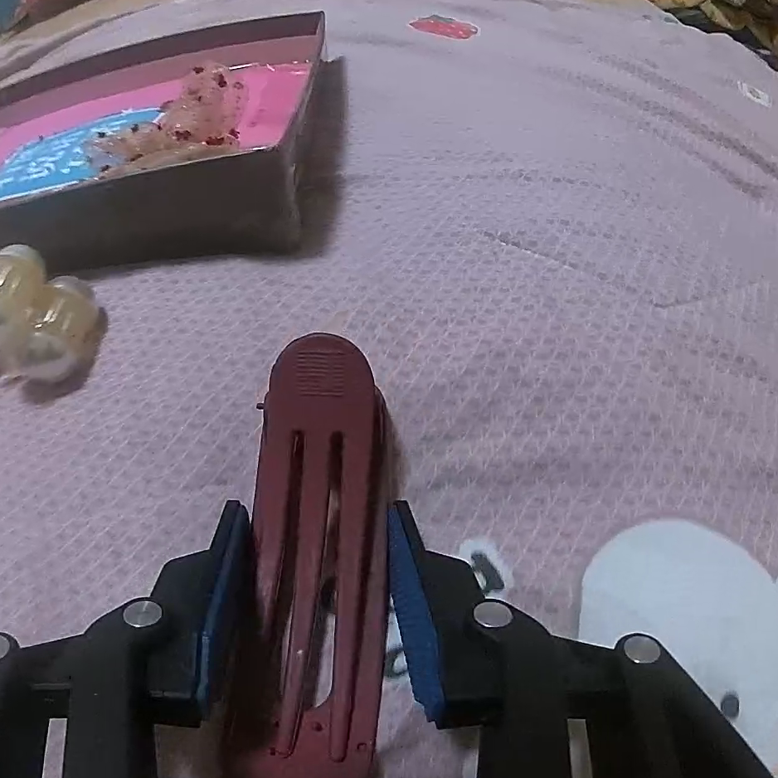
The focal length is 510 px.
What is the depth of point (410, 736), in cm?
8.5
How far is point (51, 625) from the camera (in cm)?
10.5
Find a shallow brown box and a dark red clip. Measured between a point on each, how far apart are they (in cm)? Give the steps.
Shallow brown box: at (230, 204), depth ≈ 16.2 cm
Dark red clip: at (294, 754), depth ≈ 8.3 cm
Offset in the image plane ≈ 13.8 cm
Depth offset = 16.2 - 8.3 = 7.9 cm
Total distance = sqrt(offset in the image plane^2 + depth offset^2) = sqrt(13.8^2 + 7.9^2) = 15.9 cm
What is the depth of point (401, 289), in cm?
15.5
